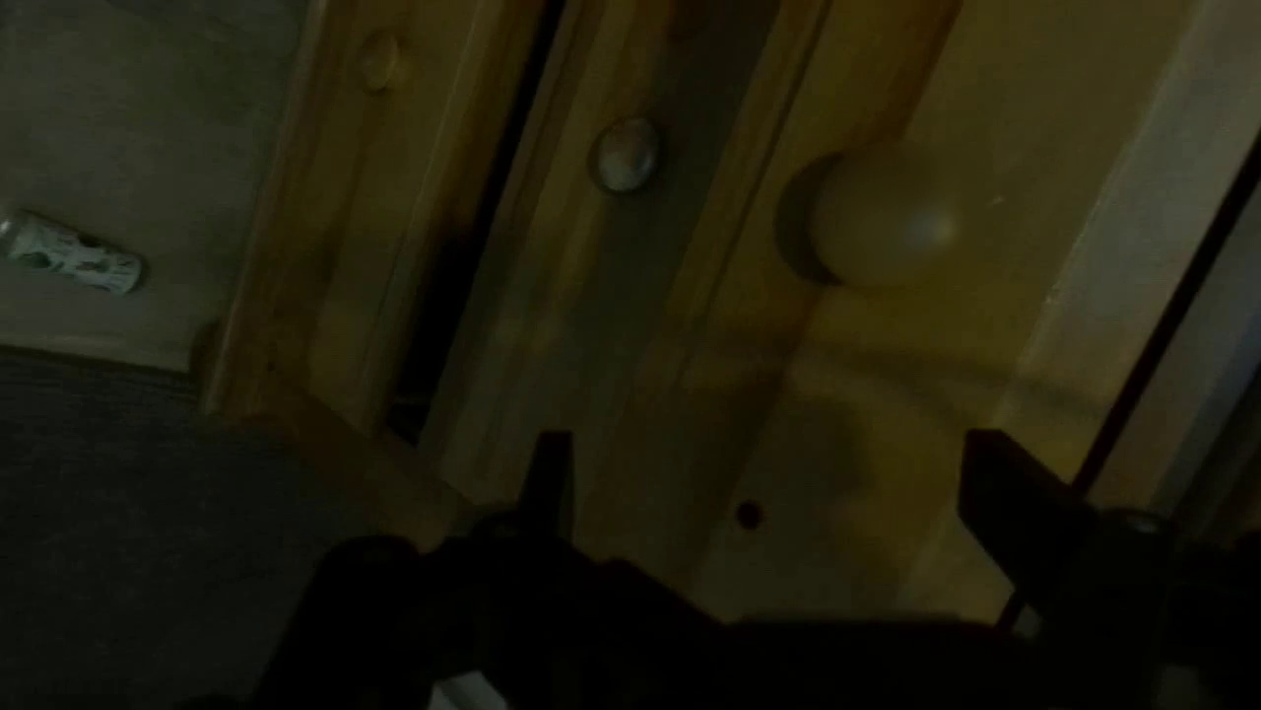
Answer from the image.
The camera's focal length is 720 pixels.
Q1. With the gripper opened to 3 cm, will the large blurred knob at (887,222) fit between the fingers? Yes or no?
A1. No.

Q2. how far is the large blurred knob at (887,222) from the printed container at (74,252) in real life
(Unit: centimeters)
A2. The printed container at (74,252) and the large blurred knob at (887,222) sit about 71 cm from each other.

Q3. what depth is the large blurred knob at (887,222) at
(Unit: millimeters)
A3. Relative to the camera, the large blurred knob at (887,222) sits at a depth of 211 mm.

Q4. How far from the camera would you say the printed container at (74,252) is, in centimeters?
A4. The printed container at (74,252) has a depth from the camera of 63 cm.

